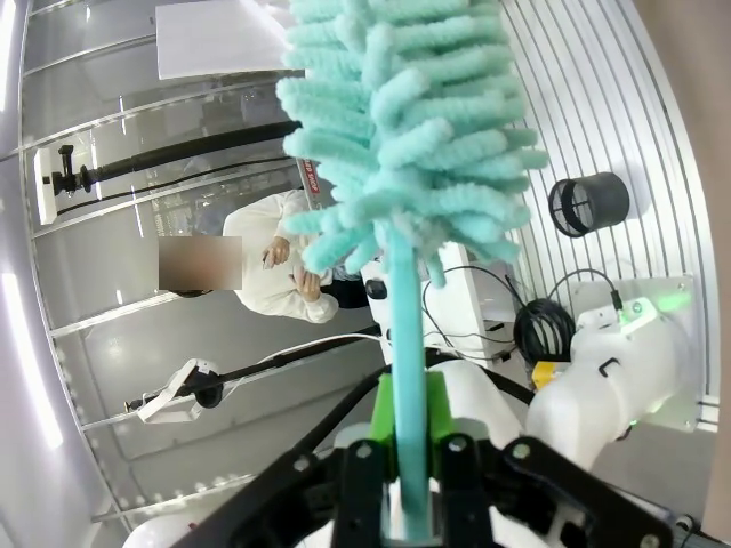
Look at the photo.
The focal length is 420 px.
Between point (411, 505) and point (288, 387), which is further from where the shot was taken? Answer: point (288, 387)
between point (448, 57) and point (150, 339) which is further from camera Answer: point (150, 339)
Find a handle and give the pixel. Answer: (408, 377)
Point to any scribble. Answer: no scribble visible
